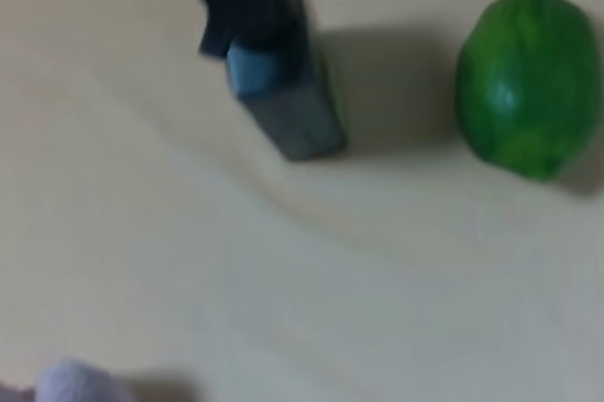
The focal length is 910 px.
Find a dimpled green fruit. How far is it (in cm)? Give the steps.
Location: (528, 67)
Edge pixels: (485, 160), (579, 7)
Apparent span = √((579 - 485)² + (160 - 7)²) = 180 px
Actual span ≈ 7.6 cm
Depth = focal length × actual span / apparent span = 910 × 7.6 / 180 = 38.4 cm
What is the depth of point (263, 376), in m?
0.441
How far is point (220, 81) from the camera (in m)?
0.461
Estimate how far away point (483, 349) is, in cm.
42.9
